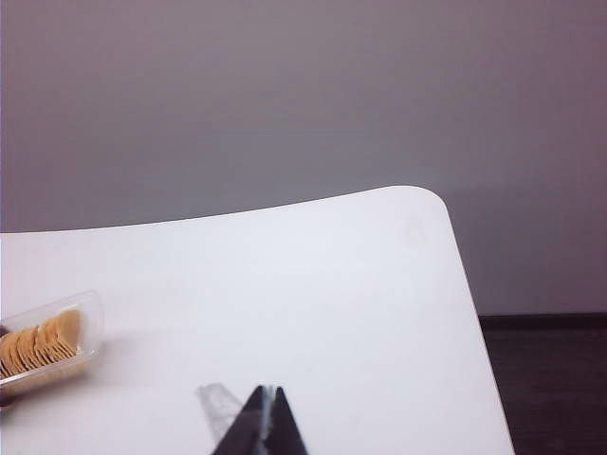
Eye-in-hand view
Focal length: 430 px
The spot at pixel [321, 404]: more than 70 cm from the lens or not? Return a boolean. false
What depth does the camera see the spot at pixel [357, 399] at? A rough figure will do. Somewhere near 30 cm.
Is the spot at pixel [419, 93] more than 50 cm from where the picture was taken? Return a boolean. true
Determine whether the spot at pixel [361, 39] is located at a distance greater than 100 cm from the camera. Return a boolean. false
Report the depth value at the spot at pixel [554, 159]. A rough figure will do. Roughly 79 cm from the viewpoint.
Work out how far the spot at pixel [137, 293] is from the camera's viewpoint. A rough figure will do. About 42 cm from the camera.
